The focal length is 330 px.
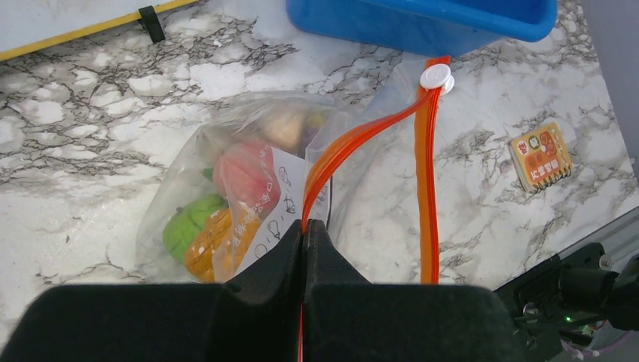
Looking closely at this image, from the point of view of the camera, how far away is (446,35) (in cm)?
37.5

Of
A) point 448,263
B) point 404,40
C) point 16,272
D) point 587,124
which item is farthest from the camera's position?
point 587,124

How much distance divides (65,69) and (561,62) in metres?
0.692

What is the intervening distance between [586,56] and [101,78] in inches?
28.88

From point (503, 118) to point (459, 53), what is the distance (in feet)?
0.425

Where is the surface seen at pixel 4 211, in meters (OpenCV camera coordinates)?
(-0.272, 0.023, 0.277)

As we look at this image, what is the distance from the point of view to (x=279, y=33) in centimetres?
37.7

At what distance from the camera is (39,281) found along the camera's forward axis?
0.919 feet

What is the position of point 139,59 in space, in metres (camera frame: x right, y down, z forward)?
(-0.184, -0.126, 0.324)

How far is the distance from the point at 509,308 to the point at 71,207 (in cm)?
53.8

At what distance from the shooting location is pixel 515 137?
488 mm

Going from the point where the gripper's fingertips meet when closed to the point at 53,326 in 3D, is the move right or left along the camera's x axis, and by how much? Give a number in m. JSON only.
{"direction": "left", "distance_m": 0.019}

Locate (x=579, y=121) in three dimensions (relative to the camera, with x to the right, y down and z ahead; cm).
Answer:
(43.3, -10.6, 54.3)

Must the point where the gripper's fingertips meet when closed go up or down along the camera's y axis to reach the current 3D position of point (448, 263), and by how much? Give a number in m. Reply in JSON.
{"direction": "down", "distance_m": 0.084}

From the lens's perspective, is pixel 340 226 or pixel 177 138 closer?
pixel 177 138

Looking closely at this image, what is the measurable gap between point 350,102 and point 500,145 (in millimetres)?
244

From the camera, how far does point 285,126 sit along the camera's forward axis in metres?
0.335

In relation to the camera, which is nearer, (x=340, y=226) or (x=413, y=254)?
(x=340, y=226)

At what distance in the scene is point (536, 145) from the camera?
48.8 cm

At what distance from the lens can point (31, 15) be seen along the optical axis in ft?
0.861

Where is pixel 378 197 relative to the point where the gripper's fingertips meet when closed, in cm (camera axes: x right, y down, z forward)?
(7.6, -0.3, 25.1)

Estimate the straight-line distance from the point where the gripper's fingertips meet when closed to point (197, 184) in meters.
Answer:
0.218

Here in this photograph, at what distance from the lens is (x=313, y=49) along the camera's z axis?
389mm

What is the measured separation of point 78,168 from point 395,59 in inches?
14.82

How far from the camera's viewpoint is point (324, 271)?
0.283 feet

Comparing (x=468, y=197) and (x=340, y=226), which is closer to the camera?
(x=340, y=226)

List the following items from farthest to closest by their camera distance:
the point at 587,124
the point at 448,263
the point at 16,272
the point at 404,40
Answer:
the point at 587,124, the point at 448,263, the point at 404,40, the point at 16,272
